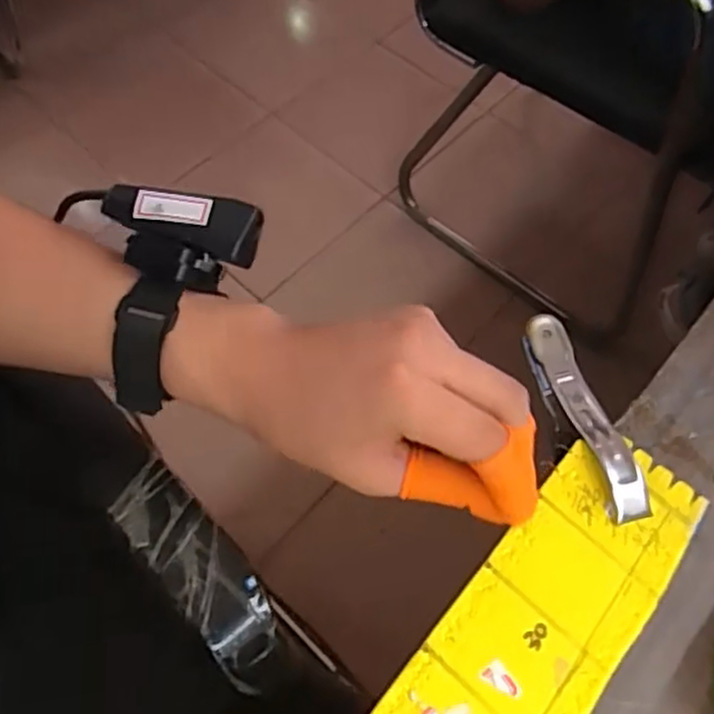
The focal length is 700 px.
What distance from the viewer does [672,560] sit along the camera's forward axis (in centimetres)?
30.9

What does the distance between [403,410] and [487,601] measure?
0.306ft

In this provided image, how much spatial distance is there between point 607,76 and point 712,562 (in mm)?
644

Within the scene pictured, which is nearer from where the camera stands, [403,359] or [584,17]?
[403,359]

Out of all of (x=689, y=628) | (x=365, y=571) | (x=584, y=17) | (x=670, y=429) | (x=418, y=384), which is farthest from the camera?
(x=365, y=571)

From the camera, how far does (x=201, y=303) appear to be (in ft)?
1.120

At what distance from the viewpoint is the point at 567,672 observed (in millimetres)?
292

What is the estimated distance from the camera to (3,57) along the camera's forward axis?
1.436 m

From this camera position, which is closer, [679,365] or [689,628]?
[689,628]

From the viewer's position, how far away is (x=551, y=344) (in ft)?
1.209

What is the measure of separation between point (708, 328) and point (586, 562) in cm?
16.2

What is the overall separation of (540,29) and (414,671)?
2.409ft

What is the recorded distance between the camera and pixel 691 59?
661mm

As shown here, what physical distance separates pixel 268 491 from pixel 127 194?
730 mm

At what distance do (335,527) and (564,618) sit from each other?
0.722 metres

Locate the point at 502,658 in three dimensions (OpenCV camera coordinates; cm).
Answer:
(6.0, 12.0, 29.5)

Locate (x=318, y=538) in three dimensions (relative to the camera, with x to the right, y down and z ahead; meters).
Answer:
(-0.049, 0.244, 1.005)

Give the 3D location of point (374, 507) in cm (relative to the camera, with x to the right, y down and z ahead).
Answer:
(2.9, 20.2, 99.5)

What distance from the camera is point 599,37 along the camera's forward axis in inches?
29.58

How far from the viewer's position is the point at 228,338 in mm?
328

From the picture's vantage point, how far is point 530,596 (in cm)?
30.5

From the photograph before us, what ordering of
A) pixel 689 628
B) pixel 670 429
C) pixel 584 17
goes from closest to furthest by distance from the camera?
pixel 689 628
pixel 670 429
pixel 584 17

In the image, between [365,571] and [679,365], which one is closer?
[679,365]
